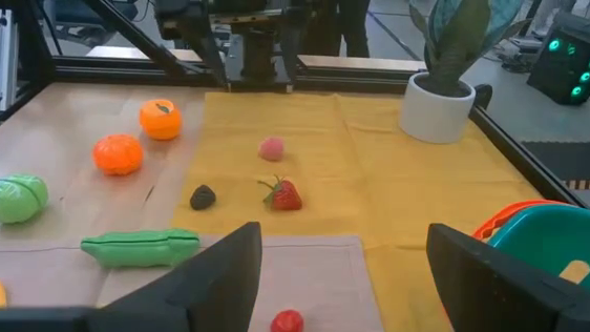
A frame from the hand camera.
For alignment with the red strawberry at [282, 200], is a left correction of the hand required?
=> Yes
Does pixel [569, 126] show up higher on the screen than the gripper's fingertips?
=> Yes
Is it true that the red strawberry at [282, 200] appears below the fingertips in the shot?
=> No
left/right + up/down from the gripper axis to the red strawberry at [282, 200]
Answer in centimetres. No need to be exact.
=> Left 4 cm, then down 8 cm
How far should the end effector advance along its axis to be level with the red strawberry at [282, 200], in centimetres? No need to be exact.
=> 24 cm
